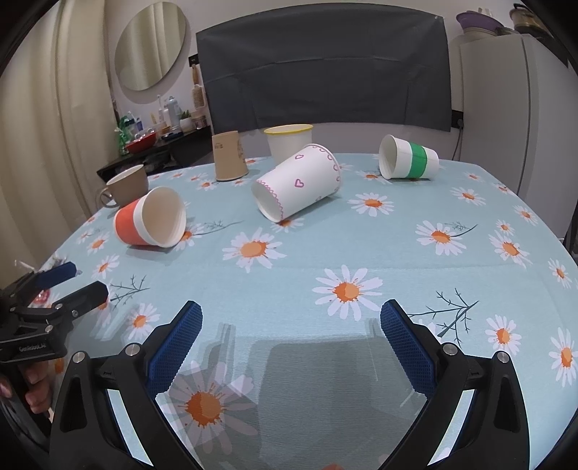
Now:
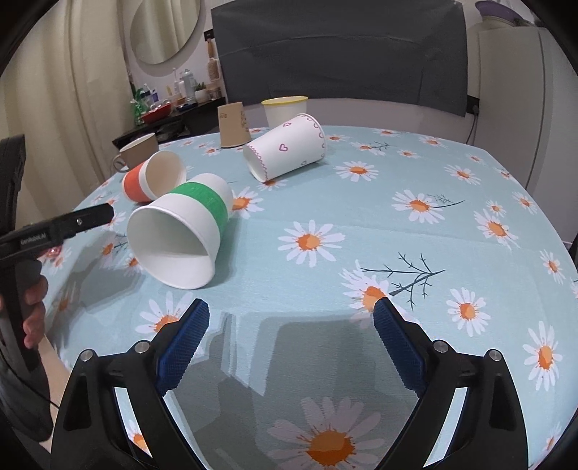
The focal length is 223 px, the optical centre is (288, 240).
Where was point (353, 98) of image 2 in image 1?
[341, 122]
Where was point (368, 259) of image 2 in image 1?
[410, 303]
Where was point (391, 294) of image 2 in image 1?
[439, 335]
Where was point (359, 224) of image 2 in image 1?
[392, 265]
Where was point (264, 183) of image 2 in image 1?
[278, 223]
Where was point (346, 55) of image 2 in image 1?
[333, 78]
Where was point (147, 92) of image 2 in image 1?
[131, 120]
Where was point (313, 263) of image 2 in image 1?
[358, 315]
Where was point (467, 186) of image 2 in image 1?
[475, 208]
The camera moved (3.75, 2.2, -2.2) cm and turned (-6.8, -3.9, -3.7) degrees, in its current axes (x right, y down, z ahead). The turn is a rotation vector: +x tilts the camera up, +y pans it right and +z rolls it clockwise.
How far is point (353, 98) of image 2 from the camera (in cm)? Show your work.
Same point in image 1: (341, 122)
Lens distortion: too large to triangulate
Estimated depth ≈ 79.5 cm
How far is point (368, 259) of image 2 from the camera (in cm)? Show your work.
Same point in image 1: (410, 303)
Lens distortion: too large to triangulate
Estimated depth ≈ 16.6 cm
